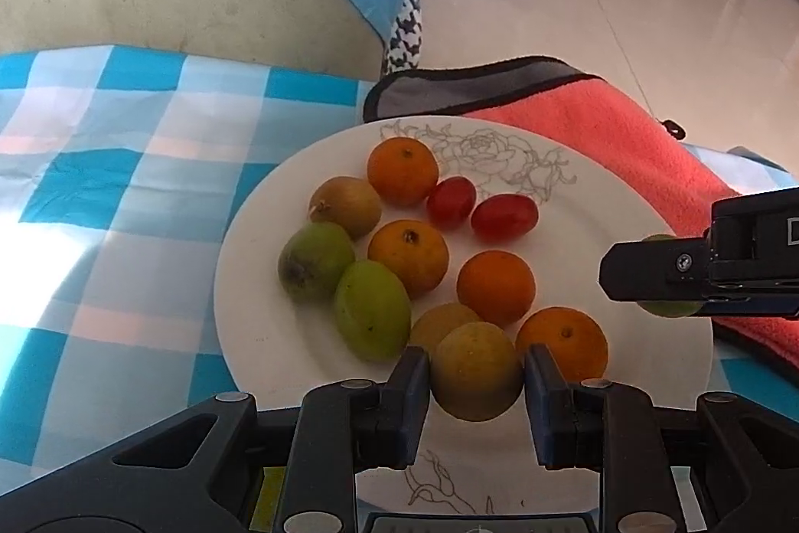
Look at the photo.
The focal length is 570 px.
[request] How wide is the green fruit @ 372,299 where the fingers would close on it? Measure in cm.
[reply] ~2.6 centimetres
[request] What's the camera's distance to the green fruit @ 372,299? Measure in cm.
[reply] ~19.0 centimetres
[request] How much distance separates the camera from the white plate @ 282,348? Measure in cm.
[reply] ~19.0 centimetres
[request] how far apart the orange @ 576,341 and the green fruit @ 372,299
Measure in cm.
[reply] ~7.1 centimetres
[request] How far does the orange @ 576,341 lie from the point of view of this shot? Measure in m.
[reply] ~0.192 metres
